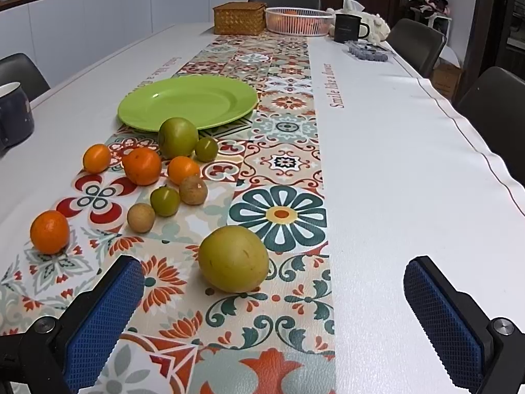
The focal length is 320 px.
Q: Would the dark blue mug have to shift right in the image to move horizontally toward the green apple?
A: yes
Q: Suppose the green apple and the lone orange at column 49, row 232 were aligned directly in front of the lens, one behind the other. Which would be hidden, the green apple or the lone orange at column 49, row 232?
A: the green apple
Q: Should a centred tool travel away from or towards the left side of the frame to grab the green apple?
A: towards
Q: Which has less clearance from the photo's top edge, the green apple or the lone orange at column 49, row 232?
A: the green apple
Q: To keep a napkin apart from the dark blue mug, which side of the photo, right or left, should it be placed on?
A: right
